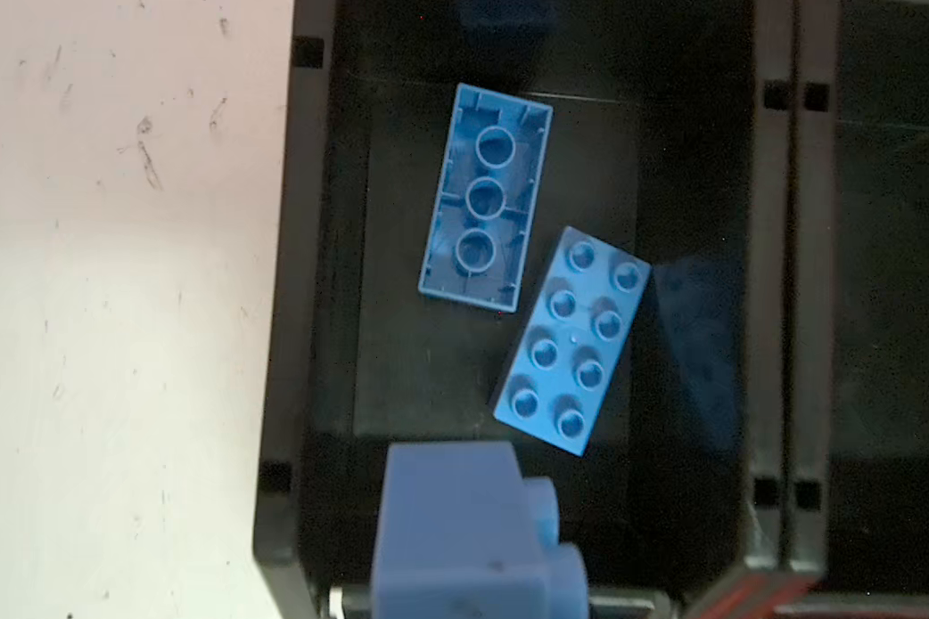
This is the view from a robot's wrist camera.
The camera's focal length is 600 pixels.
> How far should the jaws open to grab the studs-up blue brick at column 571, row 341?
3.2cm
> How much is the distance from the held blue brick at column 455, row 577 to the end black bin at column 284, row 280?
8.3cm
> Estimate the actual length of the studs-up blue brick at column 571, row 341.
6.4cm
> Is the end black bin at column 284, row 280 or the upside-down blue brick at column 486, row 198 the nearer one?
The end black bin
